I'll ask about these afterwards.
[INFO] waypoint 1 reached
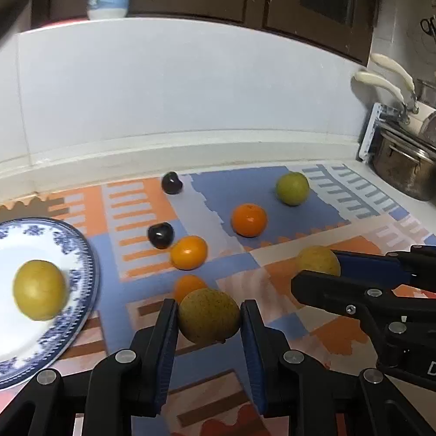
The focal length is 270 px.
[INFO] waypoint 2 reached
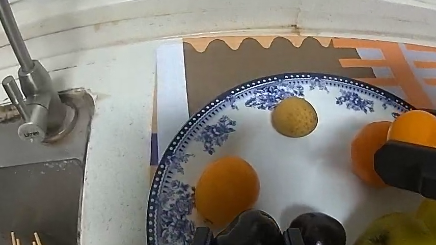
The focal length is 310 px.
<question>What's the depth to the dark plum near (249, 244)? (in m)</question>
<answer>0.107m</answer>
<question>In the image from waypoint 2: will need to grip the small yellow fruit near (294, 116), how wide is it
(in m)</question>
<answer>0.030m</answer>
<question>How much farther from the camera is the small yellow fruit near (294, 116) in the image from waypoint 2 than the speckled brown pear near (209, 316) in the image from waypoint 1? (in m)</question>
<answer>0.080m</answer>
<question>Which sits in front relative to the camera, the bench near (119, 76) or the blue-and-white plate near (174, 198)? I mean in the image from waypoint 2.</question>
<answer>the blue-and-white plate</answer>
